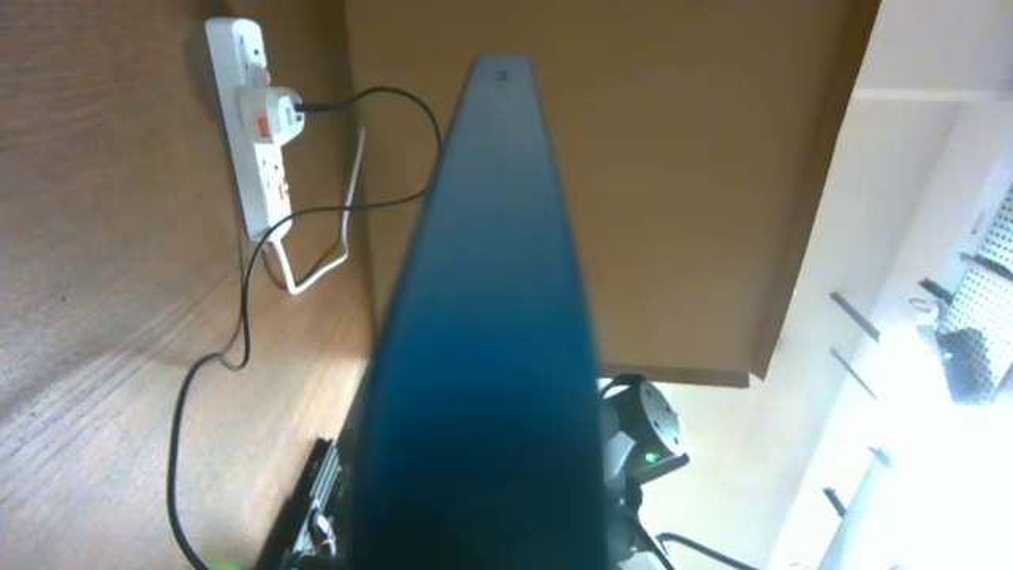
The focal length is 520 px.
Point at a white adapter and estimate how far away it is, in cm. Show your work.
Pixel: (265, 121)
Opposite edges: (227, 130), (303, 114)
Size in the image = sqrt((303 - 227)^2 + (130 - 114)^2) = 78 px
Real size: about 6.9 cm
Distance = focal length * real size / size in the image = 520 * 6.9 / 78 = 46.0 cm
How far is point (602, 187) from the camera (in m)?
0.893
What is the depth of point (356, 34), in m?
0.807
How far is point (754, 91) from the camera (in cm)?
81.2
